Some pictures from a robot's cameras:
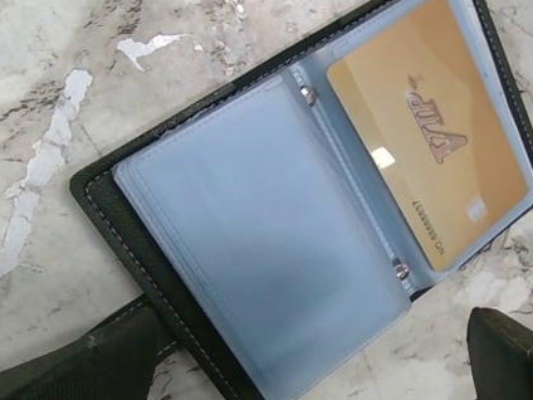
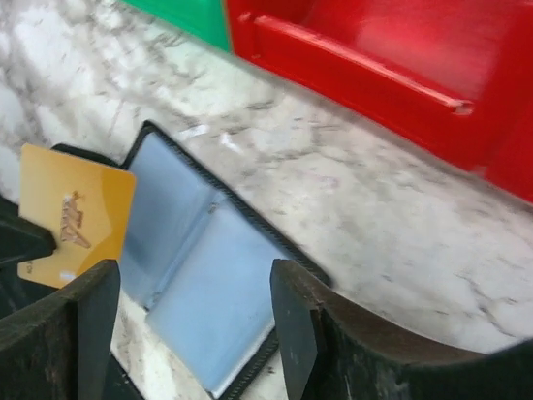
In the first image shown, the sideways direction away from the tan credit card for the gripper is left.
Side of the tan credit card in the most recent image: left.
